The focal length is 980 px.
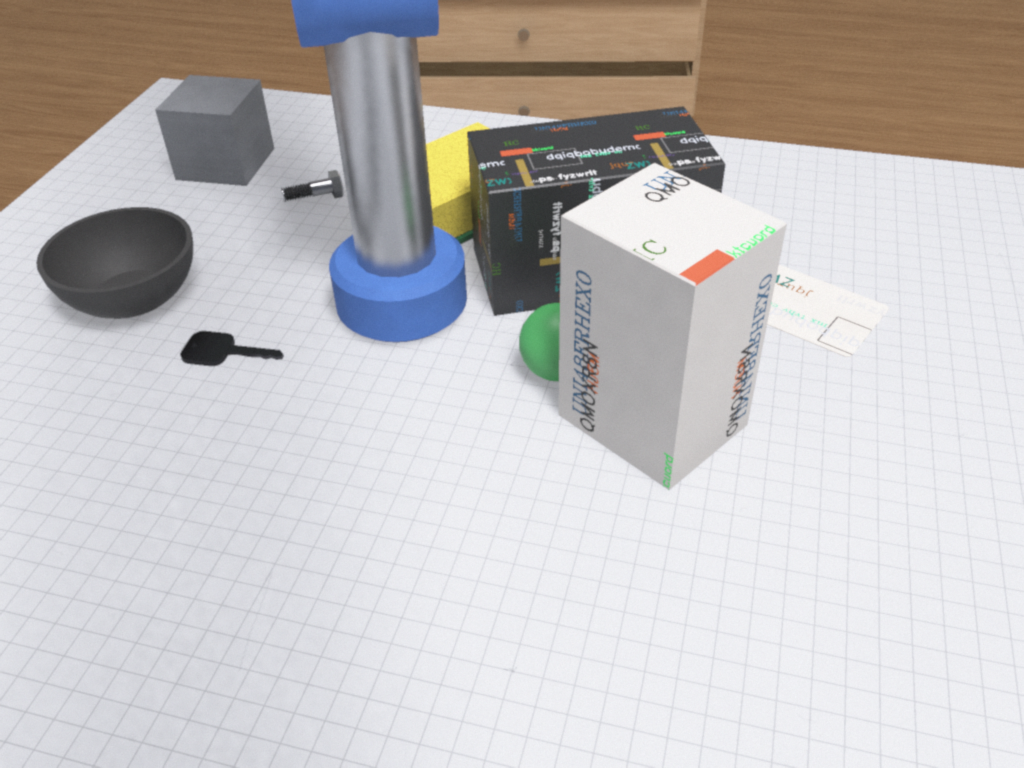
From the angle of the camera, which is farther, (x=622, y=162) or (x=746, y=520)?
(x=622, y=162)

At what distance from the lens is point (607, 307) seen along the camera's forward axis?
0.414 m

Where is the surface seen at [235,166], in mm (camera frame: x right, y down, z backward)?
(-183, -144, -647)

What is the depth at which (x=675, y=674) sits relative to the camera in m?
0.378

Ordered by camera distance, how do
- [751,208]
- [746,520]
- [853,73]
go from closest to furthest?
[751,208]
[746,520]
[853,73]

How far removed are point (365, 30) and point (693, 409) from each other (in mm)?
218

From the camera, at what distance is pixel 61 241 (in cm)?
55.6

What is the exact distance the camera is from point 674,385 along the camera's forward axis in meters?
0.407

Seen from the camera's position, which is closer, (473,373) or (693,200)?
(693,200)

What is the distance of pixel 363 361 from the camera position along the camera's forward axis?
52.0 cm

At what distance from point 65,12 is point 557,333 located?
3150 millimetres

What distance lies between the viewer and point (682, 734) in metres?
0.360

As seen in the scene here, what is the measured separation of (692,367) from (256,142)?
15.49 inches

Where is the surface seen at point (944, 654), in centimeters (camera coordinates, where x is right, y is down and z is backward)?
(16.9, 10.6, -38.2)

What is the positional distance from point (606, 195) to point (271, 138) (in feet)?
1.160

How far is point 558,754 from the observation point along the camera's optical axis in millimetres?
355

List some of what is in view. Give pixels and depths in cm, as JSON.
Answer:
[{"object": "card", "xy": [822, 312], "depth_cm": 54.0}, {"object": "bolt", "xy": [316, 188], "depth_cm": 63.2}]

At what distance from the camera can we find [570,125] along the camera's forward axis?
0.542 meters
